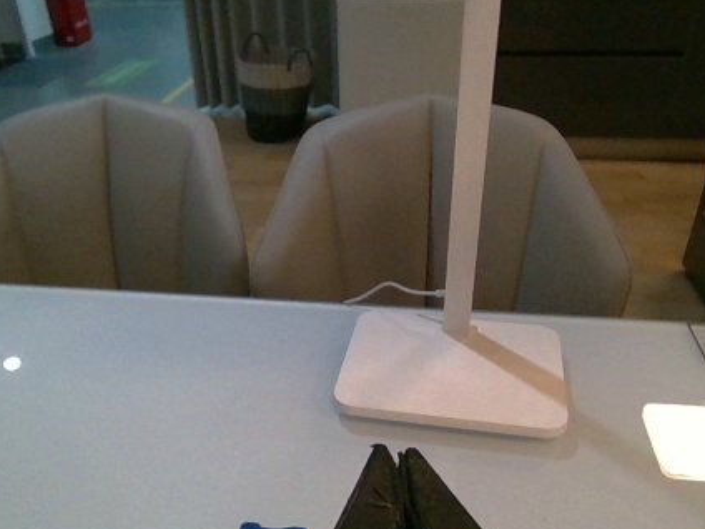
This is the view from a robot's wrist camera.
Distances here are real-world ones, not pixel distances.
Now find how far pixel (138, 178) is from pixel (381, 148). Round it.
about 36 cm

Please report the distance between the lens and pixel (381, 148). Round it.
about 88 cm

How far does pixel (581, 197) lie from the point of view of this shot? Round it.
about 85 cm

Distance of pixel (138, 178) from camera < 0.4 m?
no

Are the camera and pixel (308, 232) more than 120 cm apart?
no

